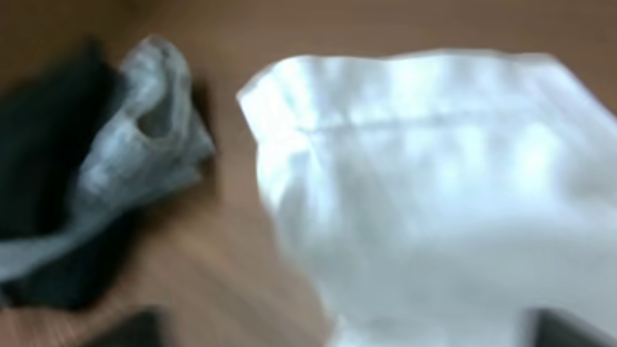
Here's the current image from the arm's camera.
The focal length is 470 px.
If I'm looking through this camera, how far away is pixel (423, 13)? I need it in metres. approx. 0.417m
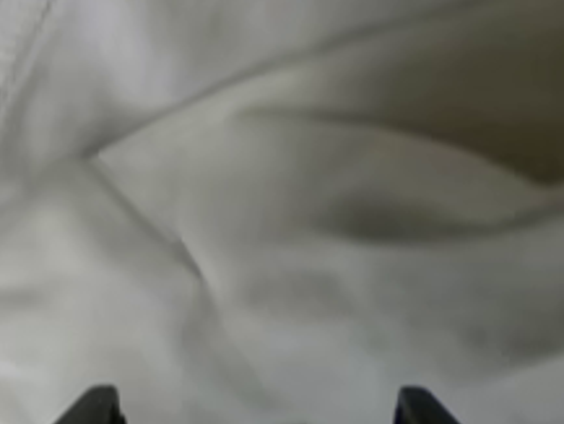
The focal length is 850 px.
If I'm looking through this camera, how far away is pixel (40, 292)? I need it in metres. approx. 0.133m
